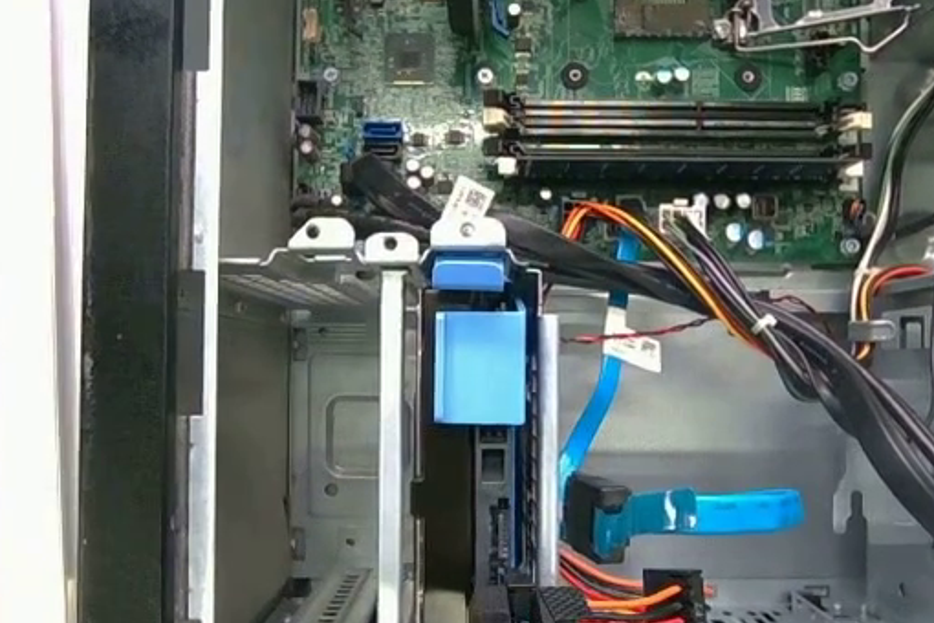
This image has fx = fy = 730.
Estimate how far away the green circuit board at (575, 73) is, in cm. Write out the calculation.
Physical size: about 24.3 cm
Edges: (301, 66), (861, 82)
Size in pixels = sqrt((861 - 301)^2 + (82 - 66)^2) = 560 px
Depth = focal length * physical size / size in pixels = 730 * 24.3 / 560 = 31.7 cm
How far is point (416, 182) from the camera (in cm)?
30.6
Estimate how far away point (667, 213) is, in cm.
29.0
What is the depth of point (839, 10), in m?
0.310
